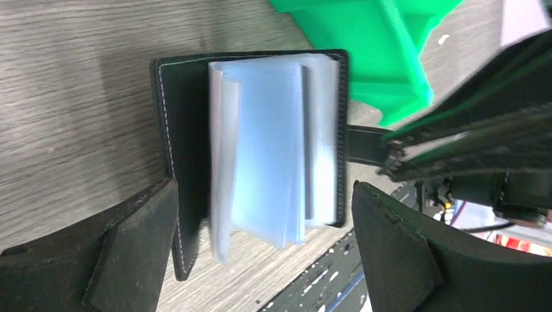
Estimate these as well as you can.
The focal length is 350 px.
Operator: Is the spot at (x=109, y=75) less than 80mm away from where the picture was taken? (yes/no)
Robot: No.
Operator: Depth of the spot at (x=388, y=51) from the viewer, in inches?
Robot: 8.7in.
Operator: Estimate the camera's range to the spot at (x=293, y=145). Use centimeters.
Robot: 16.3cm.
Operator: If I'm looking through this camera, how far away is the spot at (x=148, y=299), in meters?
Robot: 0.114m.
